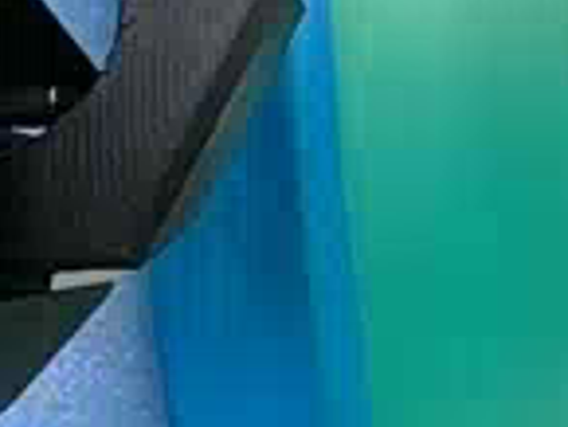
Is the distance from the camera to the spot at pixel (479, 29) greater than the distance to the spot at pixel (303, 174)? Yes
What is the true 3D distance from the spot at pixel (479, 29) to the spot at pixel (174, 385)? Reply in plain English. Taking depth into account, the spot at pixel (479, 29) and the spot at pixel (174, 385) are 27.7 cm apart.
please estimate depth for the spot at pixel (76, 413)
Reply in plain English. The distance from the camera to the spot at pixel (76, 413) is 33.7 cm.
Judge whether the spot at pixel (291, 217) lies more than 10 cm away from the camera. Yes
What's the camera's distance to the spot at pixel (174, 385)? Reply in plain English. From where the picture was taken, the spot at pixel (174, 385) is about 35.1 cm away.
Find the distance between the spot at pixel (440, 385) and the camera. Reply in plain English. Along the camera's viewing axis, the spot at pixel (440, 385) is 47.9 cm out.
